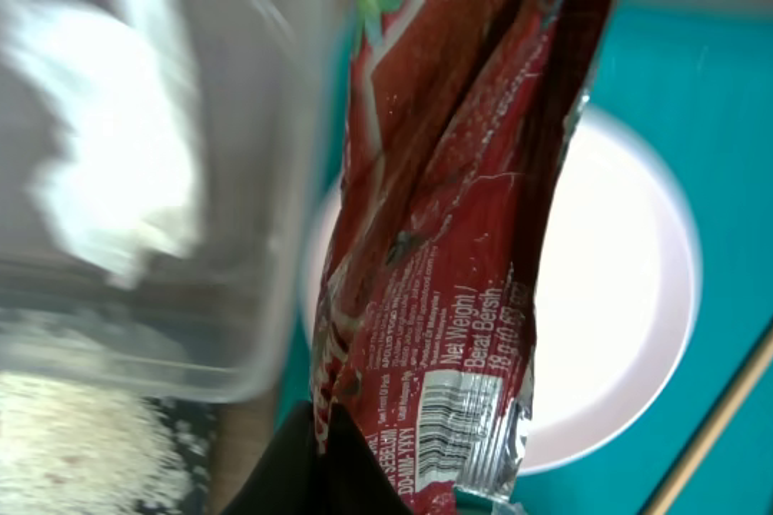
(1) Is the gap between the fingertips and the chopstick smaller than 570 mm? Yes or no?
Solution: yes
